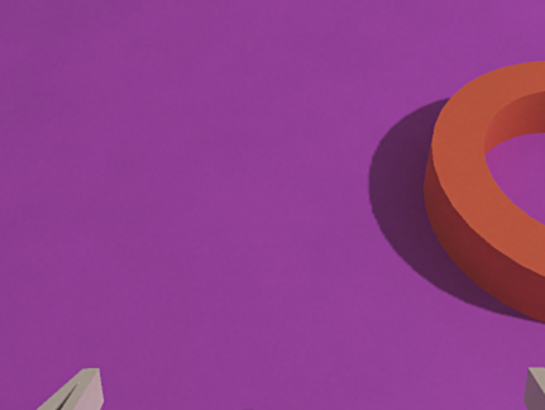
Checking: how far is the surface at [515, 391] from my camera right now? Approx. 6.7 inches
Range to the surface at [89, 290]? Approx. 8.1 inches
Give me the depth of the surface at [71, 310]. Approx. 8.0 inches
